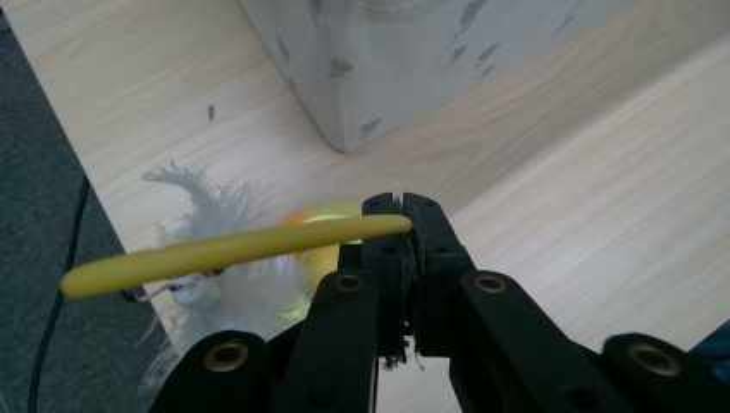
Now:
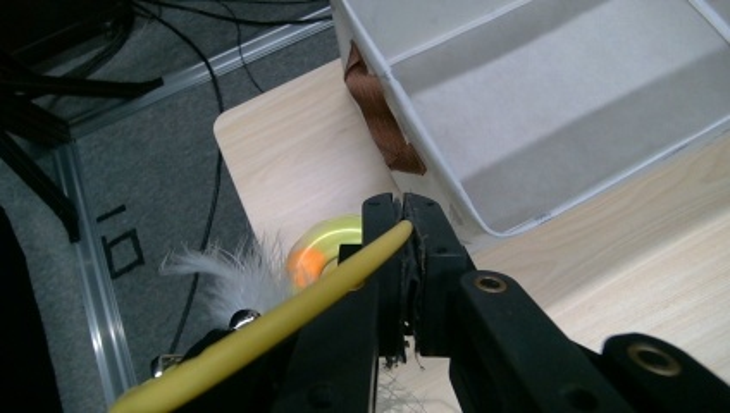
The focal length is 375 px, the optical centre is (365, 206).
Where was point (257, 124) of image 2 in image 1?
out of view
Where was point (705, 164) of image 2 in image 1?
[641, 24]
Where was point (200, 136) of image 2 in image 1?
hidden
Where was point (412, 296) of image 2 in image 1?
on the gripper
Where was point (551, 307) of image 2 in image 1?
[477, 198]
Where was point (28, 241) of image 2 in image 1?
out of view
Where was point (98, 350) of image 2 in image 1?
out of view
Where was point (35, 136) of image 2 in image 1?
out of view
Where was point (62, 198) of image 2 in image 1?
out of view
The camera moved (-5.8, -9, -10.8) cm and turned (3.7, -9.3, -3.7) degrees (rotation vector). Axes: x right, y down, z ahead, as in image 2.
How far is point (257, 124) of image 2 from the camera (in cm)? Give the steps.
Same point in image 1: out of view, so can't triangulate
Estimated depth ≈ 49.7 cm
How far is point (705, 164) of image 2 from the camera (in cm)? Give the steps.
Same point in image 1: (641, 24)
Lens distortion: small
With the camera's turn undone = (641, 24) rotated by (-3.7, 9.3, 3.7) degrees = (750, 50)
Parallax in y = 50 - 164 = -114 px
Pixels from centre = 50 - 206 = -156 px
Depth = (focal length * move down - pixels from centre * move ahead) / parallax = (375 * (-9) - (-156) * (-10.8)) / (-114) = (-3375 - 1684.8) / (-114) = -5059.8 / (-114) = 44.4 cm
